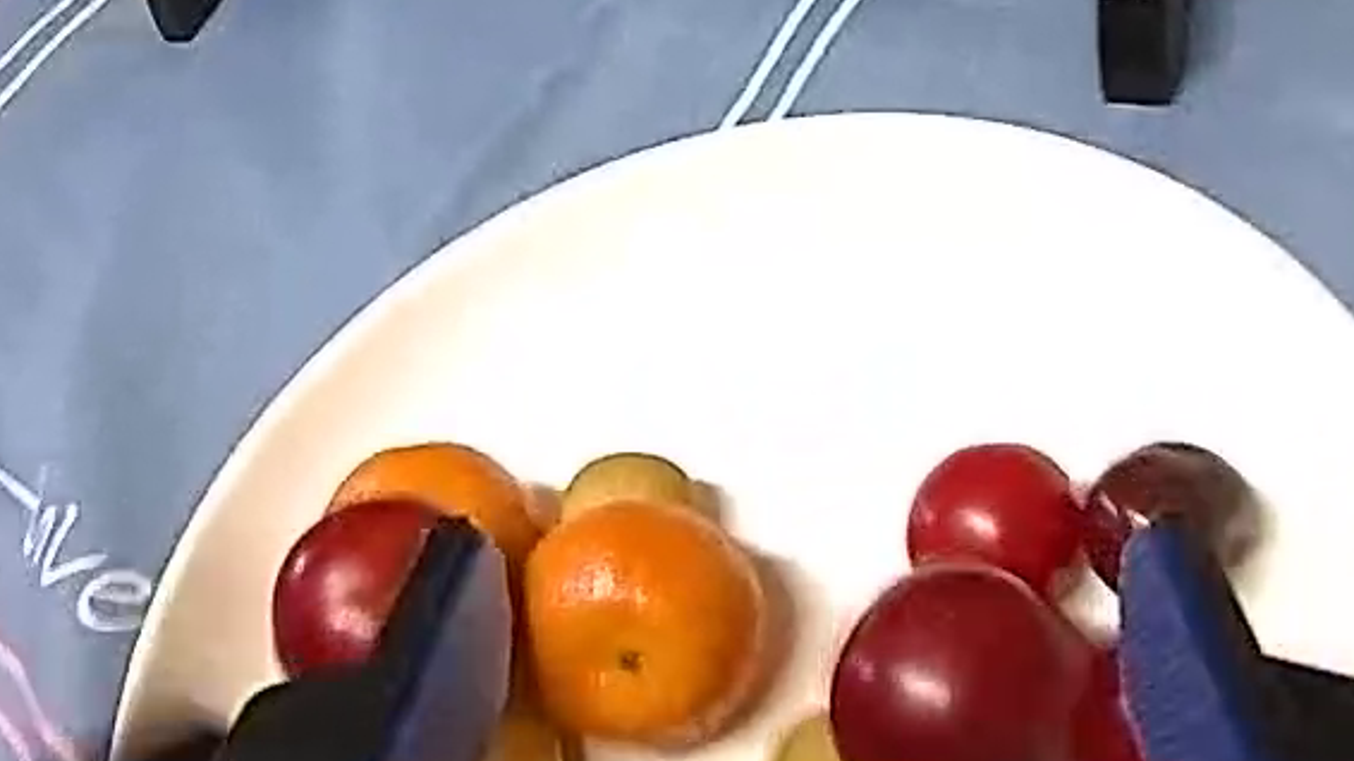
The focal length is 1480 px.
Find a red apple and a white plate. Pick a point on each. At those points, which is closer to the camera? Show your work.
Red apple: at (953, 692), depth ~ 21.1 cm
White plate: at (807, 305), depth ~ 30.7 cm
Depths: 21.1 < 30.7
Closer: red apple
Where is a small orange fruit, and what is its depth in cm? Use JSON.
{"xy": [647, 606], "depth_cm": 23.8}
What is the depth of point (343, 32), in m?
0.436
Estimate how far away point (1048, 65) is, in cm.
35.3
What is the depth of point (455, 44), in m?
0.413
